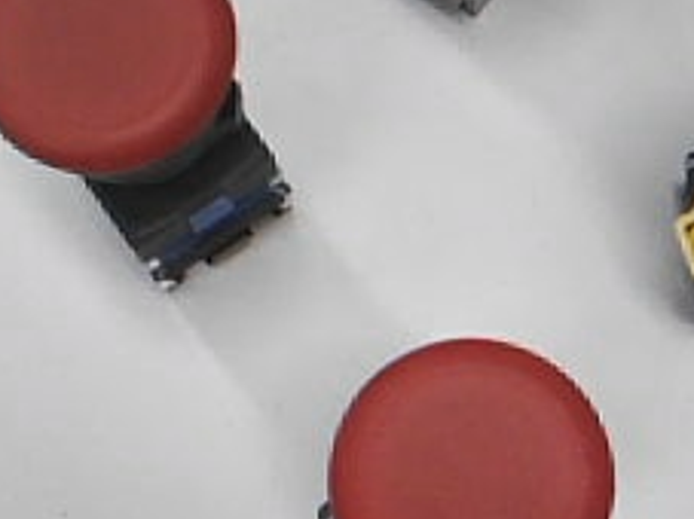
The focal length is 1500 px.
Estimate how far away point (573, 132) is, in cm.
28.7
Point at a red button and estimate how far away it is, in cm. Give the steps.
Pixel: (475, 462)
Endpoints: (328, 480), (612, 480)
Span in pixels = 612 − 328 = 284 px
Physical span ≈ 3.8 cm
Distance = focal length × physical span ÷ span in pixels = 1500 × 3.8 ÷ 284 = 20.1 cm
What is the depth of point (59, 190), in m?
0.287
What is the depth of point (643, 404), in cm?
27.6
